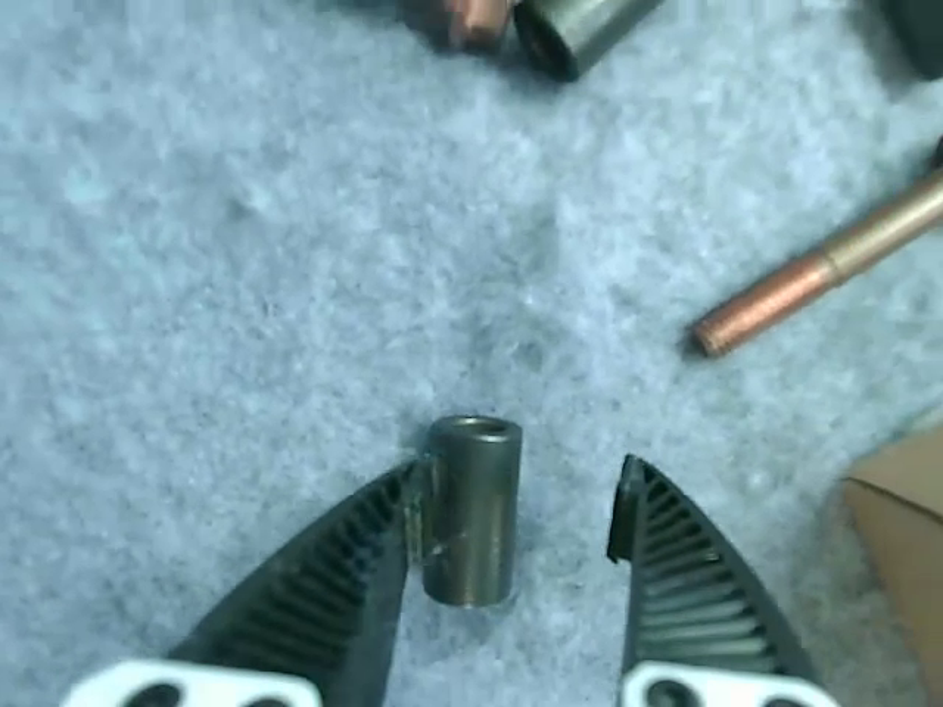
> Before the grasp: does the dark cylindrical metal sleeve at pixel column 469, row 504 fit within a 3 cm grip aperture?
yes
